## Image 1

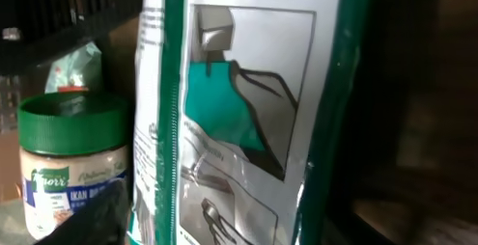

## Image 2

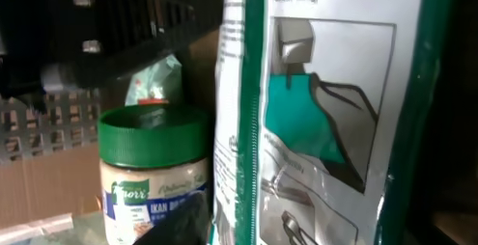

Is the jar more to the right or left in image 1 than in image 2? Left.
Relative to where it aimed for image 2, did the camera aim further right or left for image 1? Right.
